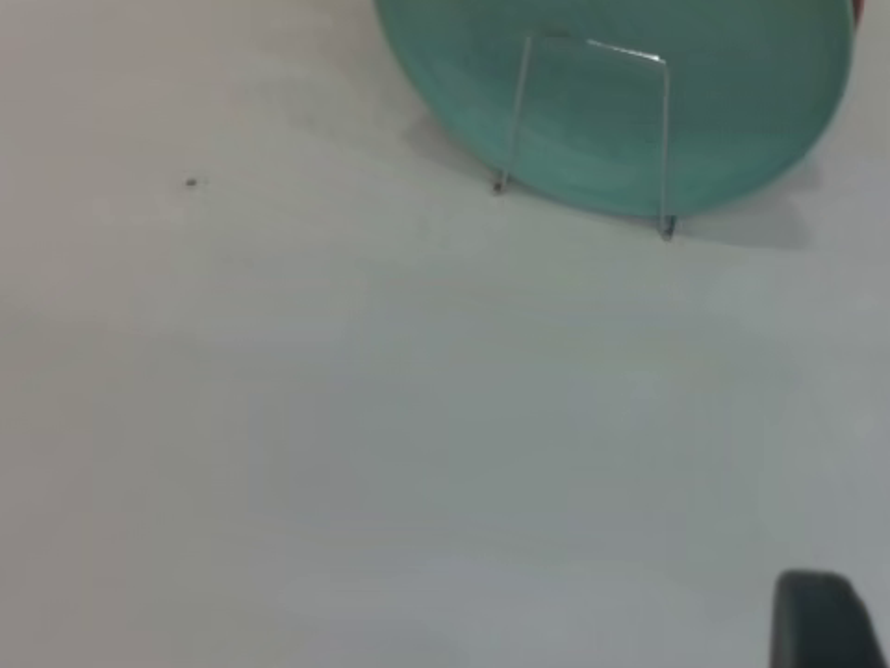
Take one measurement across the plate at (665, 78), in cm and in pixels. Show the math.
Actual size ≈ 20.3 cm
Opposite edges: (408, 78), (846, 78)
Size in the image = 846 - 408 = 438 px
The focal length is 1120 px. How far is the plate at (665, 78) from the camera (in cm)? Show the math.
Depth = focal length × actual size / size in the image = 1120 × 20.3 / 438 = 51.9 cm
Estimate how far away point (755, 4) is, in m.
0.490
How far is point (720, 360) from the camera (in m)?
0.503
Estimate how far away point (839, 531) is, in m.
0.464
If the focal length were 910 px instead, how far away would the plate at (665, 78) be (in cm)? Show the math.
Depth = focal length × actual size / size in the image = 910 × 20.3 / 438 = 42.2 cm
